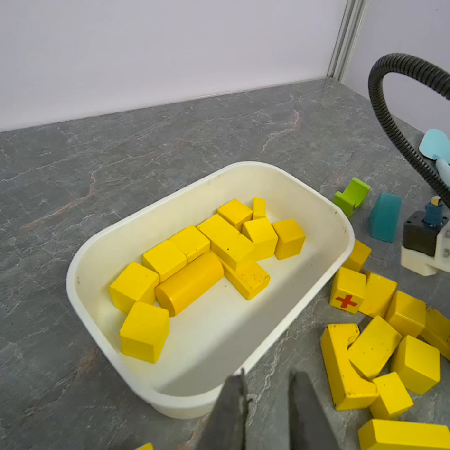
width of the yellow cube at x=144, y=330? -> 35 mm
Compute the depth of the blue block at x=384, y=218 in camera coordinates. -> 416 mm
In this picture, how far from the camera is the yellow cube at x=144, y=330? -> 251 mm
